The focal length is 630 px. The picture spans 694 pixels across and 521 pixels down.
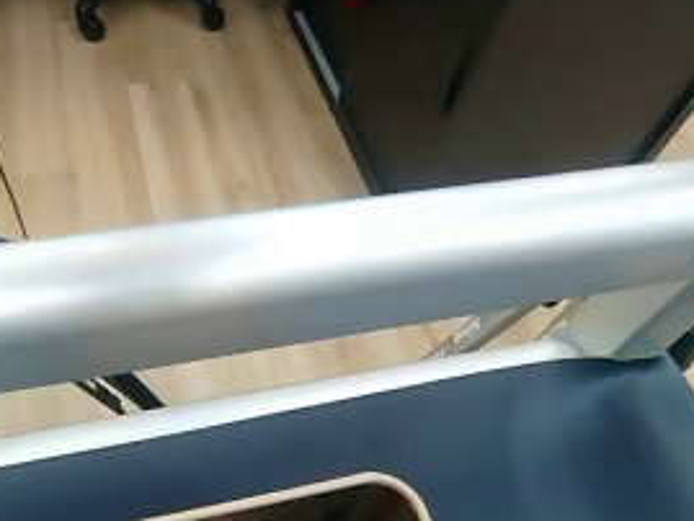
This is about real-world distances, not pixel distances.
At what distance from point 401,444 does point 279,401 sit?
50 millimetres

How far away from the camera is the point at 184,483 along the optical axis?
0.710 ft

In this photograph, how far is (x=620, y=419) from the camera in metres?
0.274

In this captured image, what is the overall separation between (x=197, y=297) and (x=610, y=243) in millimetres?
123

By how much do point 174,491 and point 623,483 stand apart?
0.565ft

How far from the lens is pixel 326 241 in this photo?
185 mm

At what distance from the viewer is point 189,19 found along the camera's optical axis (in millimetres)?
1517

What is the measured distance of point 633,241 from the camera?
21.3 centimetres

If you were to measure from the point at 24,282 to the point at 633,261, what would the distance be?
0.181 m

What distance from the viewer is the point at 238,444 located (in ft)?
0.754

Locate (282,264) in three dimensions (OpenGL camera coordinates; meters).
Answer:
(-0.018, -0.002, -0.180)

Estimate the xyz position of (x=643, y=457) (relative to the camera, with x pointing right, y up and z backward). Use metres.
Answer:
(0.113, -0.079, -0.267)

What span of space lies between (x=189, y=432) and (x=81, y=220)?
0.978 meters

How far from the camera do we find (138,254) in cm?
17.1

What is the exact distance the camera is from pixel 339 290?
0.605 feet

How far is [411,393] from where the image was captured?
0.259 metres

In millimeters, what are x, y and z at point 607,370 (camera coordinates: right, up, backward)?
(104, -48, -285)
